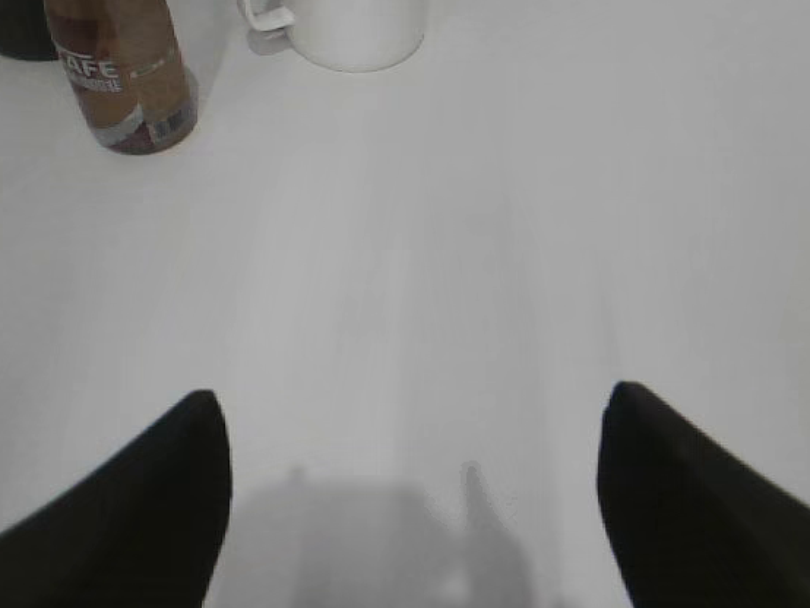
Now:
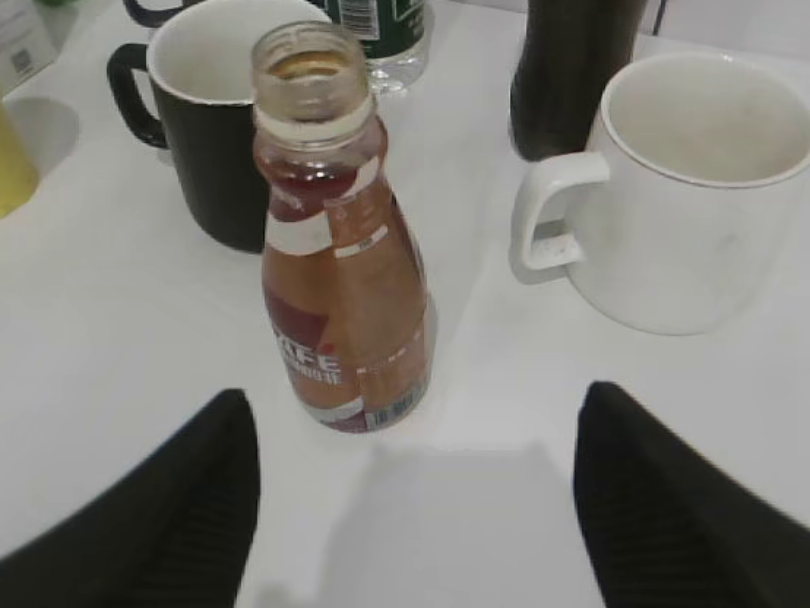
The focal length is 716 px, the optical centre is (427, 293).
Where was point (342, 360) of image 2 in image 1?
[118, 64]
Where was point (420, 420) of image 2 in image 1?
[194, 140]
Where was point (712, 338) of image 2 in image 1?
[396, 69]
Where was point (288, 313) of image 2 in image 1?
[68, 28]
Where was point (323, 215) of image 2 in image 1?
out of view
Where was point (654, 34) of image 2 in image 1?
out of view
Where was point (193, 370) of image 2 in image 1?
[5, 136]
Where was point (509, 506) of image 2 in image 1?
[265, 175]
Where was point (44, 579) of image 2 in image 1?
on the gripper
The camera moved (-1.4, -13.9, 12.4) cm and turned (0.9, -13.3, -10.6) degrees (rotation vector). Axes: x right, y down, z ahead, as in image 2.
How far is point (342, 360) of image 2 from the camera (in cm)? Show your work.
Same point in image 1: (118, 64)
Lens distortion: small
With the camera's turn undone = (118, 64) rotated by (-0.9, 13.3, 10.6) degrees = (342, 55)
Disparity in y = 55 - 360 = -305 px
Pixels from centre = 55 - 293 = -238 px
Depth = (focal length * move down - pixels from centre * move ahead) / disparity = (716 * (-13.9) - (-238) * 12.4) / (-305) = (-9952.4 - (-2951.2)) / (-305) = -7001.2 / (-305) = 23.0 cm
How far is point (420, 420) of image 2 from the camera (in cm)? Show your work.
Same point in image 1: (194, 140)
Lens distortion: small
With the camera's turn undone = (194, 140) rotated by (-0.9, 13.3, 10.6) degrees = (397, 134)
Disparity in y = 134 - 420 = -286 px
Pixels from centre = 134 - 293 = -159 px
Depth = (focal length * move down - pixels from centre * move ahead) / disparity = (716 * (-13.9) - (-159) * 12.4) / (-286) = (-9952.4 - (-1971.6)) / (-286) = -7980.8 / (-286) = 27.9 cm
